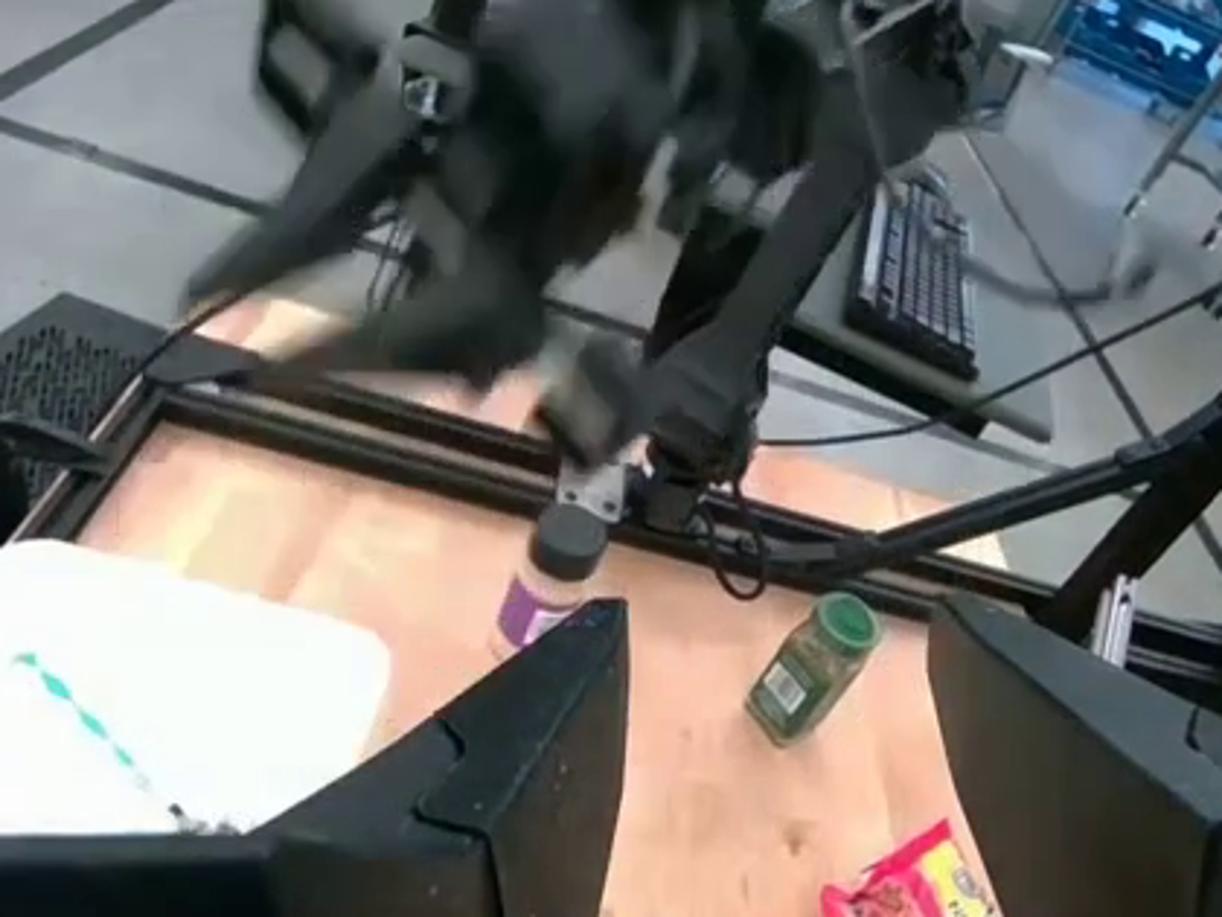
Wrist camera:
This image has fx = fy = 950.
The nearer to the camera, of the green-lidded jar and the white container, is the white container.
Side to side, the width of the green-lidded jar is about 4.9 cm.
